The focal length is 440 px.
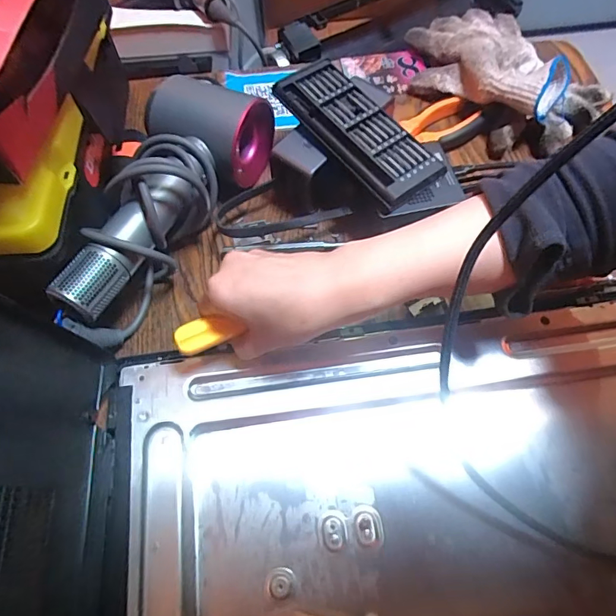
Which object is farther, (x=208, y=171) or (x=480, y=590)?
(x=208, y=171)

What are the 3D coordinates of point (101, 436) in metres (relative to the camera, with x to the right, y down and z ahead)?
(-0.143, 0.089, 0.307)

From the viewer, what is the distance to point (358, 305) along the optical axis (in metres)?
0.260

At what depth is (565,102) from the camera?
43.3 cm

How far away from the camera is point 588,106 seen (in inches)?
16.97

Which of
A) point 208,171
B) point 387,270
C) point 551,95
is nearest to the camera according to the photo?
point 387,270

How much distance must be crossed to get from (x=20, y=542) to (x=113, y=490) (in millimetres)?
56

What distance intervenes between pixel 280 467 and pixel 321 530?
4.7 centimetres

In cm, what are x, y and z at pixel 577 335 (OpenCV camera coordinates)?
(20.5, 2.1, 33.8)

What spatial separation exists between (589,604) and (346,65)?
0.521 m

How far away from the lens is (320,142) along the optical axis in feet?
1.232

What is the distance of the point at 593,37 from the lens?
1496mm

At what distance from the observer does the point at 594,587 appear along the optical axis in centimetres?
26.9

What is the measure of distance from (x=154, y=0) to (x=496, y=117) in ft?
1.874

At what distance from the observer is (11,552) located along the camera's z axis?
10.21 inches

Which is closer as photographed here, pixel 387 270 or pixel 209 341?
pixel 387 270

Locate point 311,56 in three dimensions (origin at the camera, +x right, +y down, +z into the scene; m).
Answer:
(0.006, -0.463, 0.815)

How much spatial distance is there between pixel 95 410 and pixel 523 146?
0.456 metres

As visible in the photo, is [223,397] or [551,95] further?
[551,95]

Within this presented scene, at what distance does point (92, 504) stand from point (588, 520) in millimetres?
327

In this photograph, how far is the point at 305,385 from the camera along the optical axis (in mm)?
324

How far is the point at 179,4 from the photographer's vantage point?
0.609 m

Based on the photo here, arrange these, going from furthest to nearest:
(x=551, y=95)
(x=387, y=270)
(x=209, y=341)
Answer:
1. (x=551, y=95)
2. (x=209, y=341)
3. (x=387, y=270)
